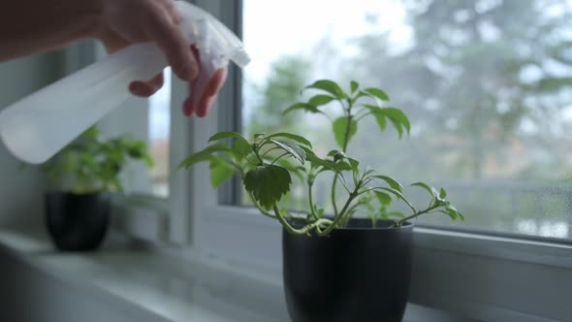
Do you know how wide the black plant pot at (77,220) is? -> about 4.0 inches
Could you tell me how long the black pot rim at (365,228) is in the real world? -> about 5.0 inches
How far from the black pot rim at (365,228) is the plant stem at (344,150)? -> about 3.5 inches
Depth reading at the black plant pot at (77,220)? -> about 47.9 inches
From where this photo was taken, how far away is the black pot rim at (365,228)? -> about 29.9 inches
How far is the plant stem at (344,150) from where the picture was taken? -> about 31.4 inches
